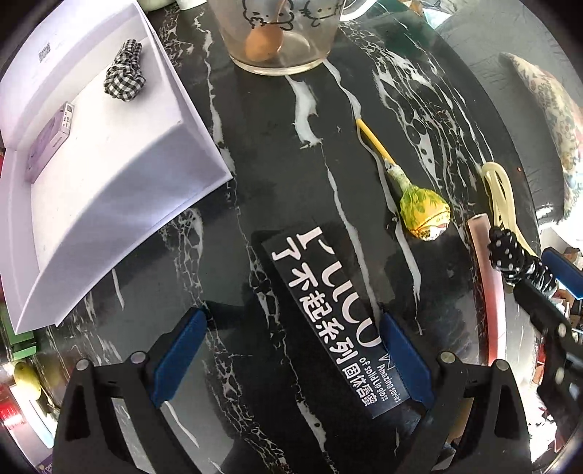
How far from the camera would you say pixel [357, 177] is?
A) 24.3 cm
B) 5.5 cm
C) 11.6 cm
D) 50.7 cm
C
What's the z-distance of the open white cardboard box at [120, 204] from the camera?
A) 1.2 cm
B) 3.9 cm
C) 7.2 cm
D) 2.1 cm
C
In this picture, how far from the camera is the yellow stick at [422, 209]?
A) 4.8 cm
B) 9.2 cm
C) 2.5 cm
B
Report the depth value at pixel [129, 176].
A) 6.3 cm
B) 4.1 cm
A
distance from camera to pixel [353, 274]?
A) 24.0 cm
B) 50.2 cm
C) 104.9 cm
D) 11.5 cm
D
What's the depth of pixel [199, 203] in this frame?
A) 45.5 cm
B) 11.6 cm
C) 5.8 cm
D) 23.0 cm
B
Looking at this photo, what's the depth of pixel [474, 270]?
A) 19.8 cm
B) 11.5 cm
B
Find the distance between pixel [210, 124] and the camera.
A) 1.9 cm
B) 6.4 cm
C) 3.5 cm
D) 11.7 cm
D
